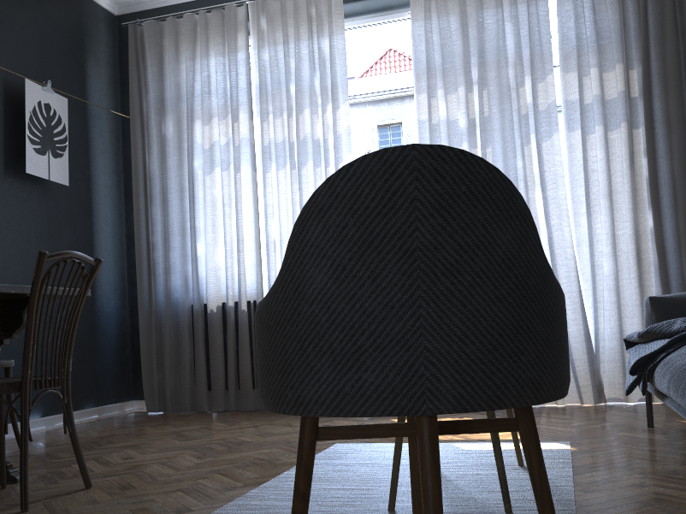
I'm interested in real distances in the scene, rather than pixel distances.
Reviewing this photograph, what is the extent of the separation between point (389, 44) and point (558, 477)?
370cm

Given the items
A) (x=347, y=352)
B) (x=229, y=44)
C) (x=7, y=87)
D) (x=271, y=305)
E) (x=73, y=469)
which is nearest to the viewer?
(x=347, y=352)

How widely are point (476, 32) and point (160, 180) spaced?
2333mm

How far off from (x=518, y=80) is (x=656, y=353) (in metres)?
2.39

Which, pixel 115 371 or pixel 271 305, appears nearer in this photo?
pixel 271 305

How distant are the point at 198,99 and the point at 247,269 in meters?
1.26

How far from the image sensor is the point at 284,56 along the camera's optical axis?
511cm

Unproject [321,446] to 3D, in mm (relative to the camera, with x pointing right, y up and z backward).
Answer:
(-96, -838, -3306)

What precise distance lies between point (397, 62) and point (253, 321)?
2.04m

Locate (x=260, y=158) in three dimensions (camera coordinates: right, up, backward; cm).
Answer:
(-56, 66, -513)

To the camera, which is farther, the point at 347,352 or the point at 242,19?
the point at 242,19

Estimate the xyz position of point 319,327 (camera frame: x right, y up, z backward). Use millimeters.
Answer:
(-42, -125, -1346)

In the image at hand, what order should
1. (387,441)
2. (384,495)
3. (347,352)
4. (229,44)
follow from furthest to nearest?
1. (229,44)
2. (387,441)
3. (384,495)
4. (347,352)

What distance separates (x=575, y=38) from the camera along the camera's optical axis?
183 inches

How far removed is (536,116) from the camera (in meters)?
4.61

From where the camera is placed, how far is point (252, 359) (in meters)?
5.07

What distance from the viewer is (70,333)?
8.50 ft

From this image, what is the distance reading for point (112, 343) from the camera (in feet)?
17.4

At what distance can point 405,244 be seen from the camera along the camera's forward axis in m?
1.29

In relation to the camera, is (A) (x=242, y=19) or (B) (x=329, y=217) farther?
(A) (x=242, y=19)

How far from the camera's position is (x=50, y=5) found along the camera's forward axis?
4.98m

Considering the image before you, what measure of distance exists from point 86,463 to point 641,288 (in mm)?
3147

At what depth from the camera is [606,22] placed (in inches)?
179
